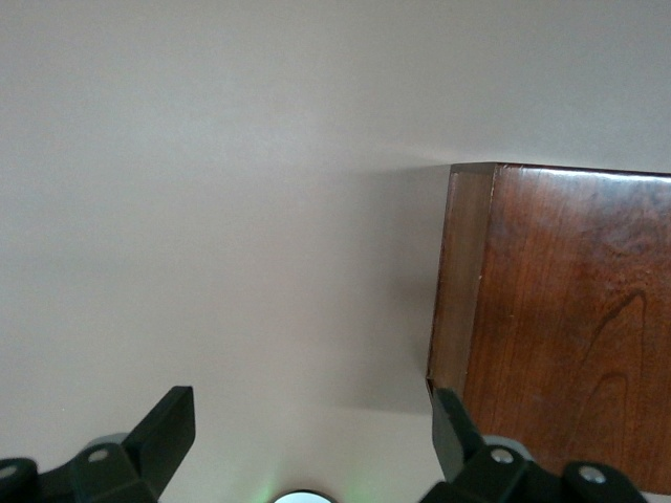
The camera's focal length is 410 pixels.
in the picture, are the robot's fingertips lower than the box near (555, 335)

yes

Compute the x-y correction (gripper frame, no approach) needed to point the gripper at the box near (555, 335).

23.3 centimeters right / 4.2 centimeters down

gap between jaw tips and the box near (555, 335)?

roughly 34.5 centimeters

